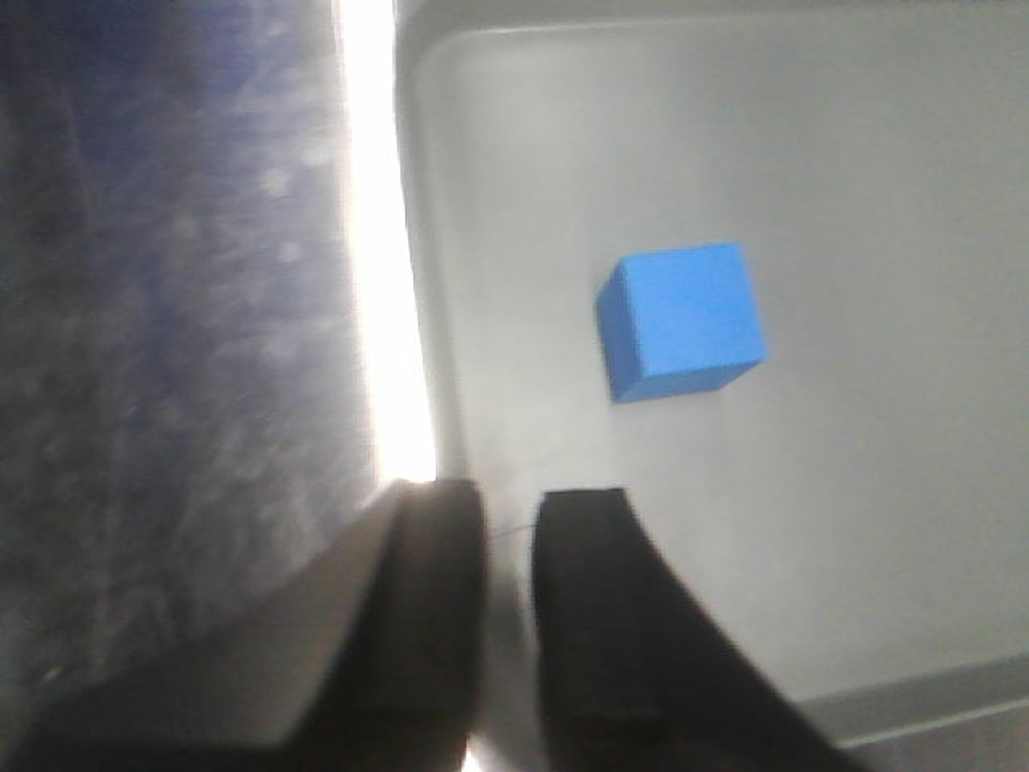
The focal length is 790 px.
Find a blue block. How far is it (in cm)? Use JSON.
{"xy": [677, 312], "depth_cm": 21.2}
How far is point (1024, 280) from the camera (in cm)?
26.9
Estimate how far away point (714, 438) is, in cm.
24.0
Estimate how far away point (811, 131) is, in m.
0.276
